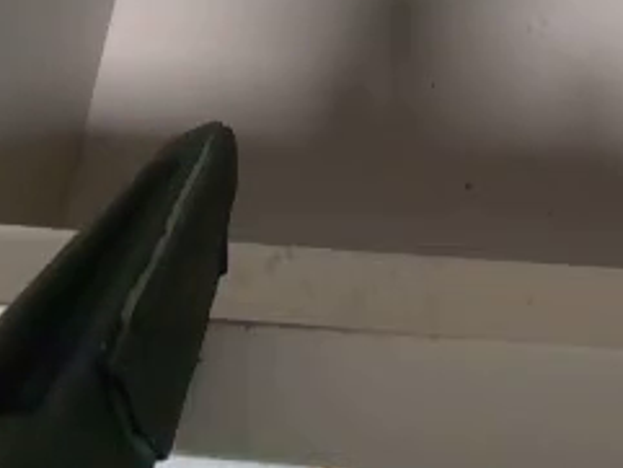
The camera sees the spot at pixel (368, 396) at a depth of 131 mm.
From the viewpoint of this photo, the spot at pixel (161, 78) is 327 mm away.
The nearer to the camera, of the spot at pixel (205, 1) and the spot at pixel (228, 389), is the spot at pixel (228, 389).
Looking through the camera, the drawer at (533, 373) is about 126 mm away.
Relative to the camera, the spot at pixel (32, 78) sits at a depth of 299 mm.
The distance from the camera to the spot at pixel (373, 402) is 131 mm.
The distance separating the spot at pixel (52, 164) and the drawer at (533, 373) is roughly 227 mm.
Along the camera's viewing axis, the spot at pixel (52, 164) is 313 mm out.
